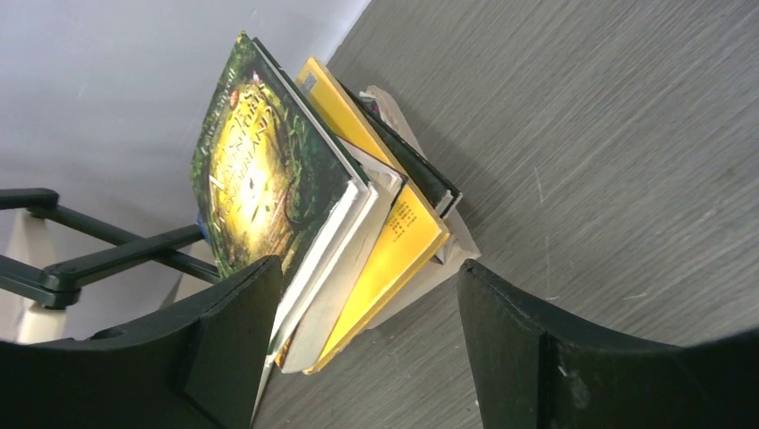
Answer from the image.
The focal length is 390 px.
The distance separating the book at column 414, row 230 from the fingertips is 7.8 cm.
